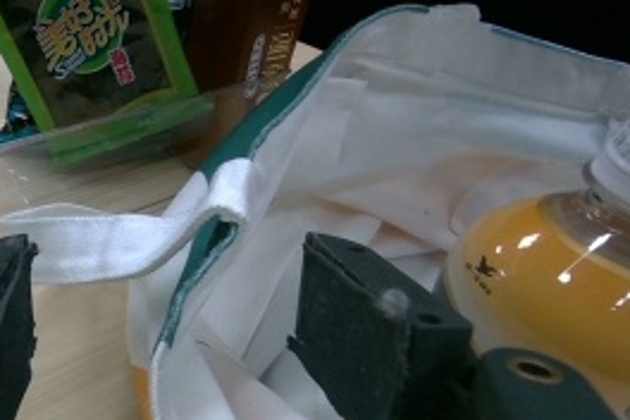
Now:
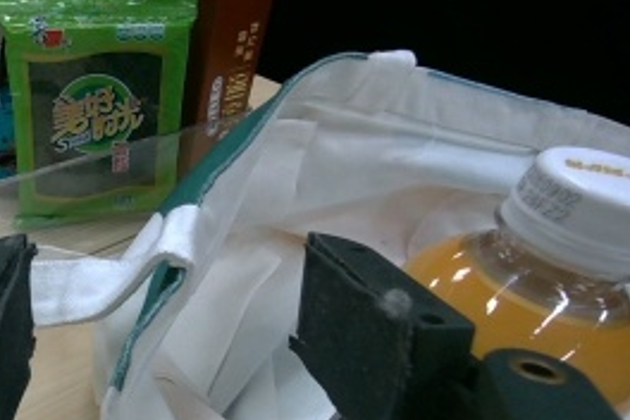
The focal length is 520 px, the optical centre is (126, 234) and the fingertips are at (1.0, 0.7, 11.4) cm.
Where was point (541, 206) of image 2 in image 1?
out of view
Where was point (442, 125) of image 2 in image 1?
[501, 87]
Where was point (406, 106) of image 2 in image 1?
[465, 65]
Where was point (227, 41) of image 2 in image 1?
out of view
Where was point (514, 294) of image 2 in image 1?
[602, 258]
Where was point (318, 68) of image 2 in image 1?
[375, 20]
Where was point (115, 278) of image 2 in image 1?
[159, 234]
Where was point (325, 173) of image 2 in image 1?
[372, 136]
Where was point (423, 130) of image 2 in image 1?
[480, 92]
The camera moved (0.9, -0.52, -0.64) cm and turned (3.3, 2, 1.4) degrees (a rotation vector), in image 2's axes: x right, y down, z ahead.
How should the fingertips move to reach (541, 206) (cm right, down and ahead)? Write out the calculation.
Same point in image 1: out of view, so can't triangulate
Estimated depth ≈ 12.2 cm
Right of the camera = (x − centre x) × depth ÷ focal length = (541 − 126) × 12.2 ÷ 520 = 9.7 cm
Down from the camera = (y − centre y) × depth ÷ focal length = (206 − 234) × 12.2 ÷ 520 = -0.7 cm
Offset = (right, down, depth) − fingertips = (9.7, -0.7, 12.2) − (1.0, 0.7, 11.4) = (8.7, -1.4, 0.8) cm
Between the fingers? no
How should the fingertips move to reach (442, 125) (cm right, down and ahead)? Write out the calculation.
Same point in image 1: (501, 87)
Lens distortion: small
Corrected for the turn = (501, 87) rotated by (-3.3, -2, -1.4) degrees = (466, 113)
Shift in x = 466 − 442 = 24 px
Pixels from centre = 466 − 126 = 340 px
Depth = (focal length × move right − pixels from centre × move ahead) ÷ shift = (520 × 0.9 − 340 × (-0.64)) ÷ 24 = (468 − (-217.6)) ÷ 24 = 685.6 ÷ 24 = 28.6 cm
Right of the camera ≈ 17.6 cm
Down from the camera ≈ -6.1 cm
Offset = (right, down, depth) − fingertips = (17.6, -6.1, 28.6) − (1.0, 0.7, 11.4) = (16.6, -6.8, 17.2) cm
Between the fingers? no
